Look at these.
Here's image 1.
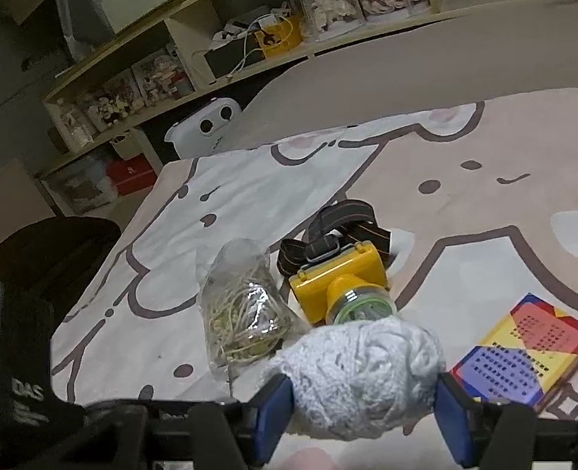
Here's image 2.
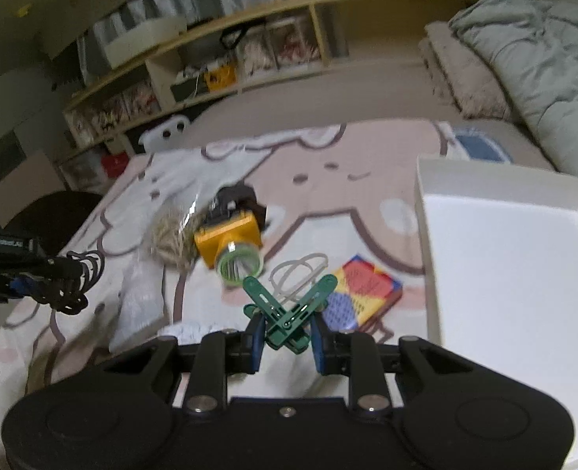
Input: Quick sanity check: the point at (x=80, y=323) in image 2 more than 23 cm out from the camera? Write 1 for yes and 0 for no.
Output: 1
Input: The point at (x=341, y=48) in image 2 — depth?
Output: 104.6 cm
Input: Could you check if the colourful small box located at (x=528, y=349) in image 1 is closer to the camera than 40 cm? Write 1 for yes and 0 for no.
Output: 1
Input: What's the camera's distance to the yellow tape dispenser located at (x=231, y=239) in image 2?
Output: 30.6 cm
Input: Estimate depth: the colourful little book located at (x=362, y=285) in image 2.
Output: 25.4 cm
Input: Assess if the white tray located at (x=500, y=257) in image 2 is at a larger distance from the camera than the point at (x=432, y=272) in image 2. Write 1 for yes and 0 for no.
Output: 1
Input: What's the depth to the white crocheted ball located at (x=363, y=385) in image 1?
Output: 12.2 cm
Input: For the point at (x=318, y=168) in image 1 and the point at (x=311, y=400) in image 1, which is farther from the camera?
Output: The point at (x=318, y=168) in image 1
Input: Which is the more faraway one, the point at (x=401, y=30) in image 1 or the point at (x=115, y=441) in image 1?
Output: The point at (x=401, y=30) in image 1
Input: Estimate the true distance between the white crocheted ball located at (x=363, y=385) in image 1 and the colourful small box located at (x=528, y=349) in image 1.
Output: 17.0 cm
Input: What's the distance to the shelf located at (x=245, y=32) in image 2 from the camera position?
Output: 89.0 cm
